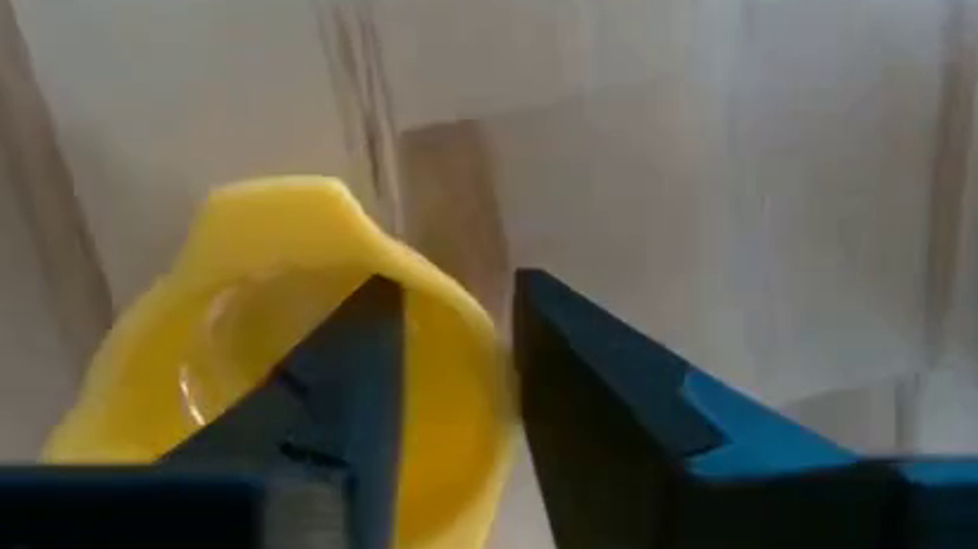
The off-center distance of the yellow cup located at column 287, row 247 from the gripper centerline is 0.024 meters left.
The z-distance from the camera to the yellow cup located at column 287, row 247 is 0.097 meters.
